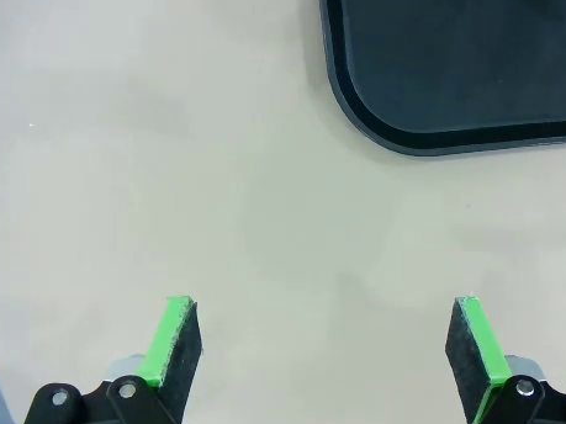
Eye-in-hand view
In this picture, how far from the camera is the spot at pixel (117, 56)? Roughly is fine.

28 centimeters.

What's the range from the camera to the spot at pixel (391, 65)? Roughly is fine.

26 centimeters.

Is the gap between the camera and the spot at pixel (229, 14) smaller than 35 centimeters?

Yes.

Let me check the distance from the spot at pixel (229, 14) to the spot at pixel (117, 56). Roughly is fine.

8 centimeters.

